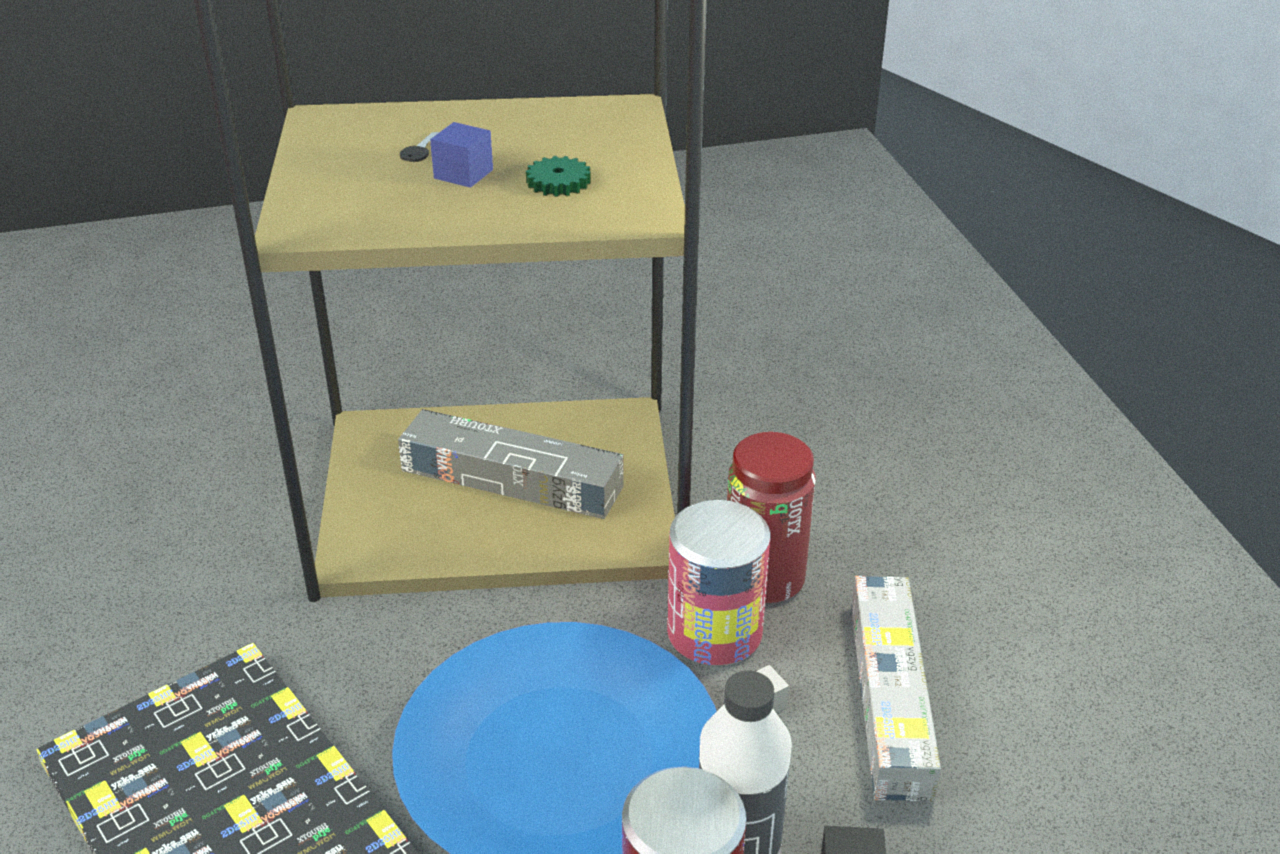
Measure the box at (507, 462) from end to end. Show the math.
Real span ≈ 19.7 cm
Endpoints: (399, 438), (621, 488)
Span in the image = sqrt((621 - 399)^2 + (488 - 438)^2) = 228 px
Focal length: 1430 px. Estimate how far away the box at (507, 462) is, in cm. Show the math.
Distance = focal length * real span / span in the image = 1430 * 19.7 / 228 = 123.6 cm
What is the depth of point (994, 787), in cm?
100.5
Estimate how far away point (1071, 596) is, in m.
1.157
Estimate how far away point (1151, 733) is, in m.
1.044
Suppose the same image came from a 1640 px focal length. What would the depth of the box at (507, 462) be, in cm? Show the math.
Distance = focal length * real span / span in the image = 1640 * 19.7 / 228 = 141.7 cm
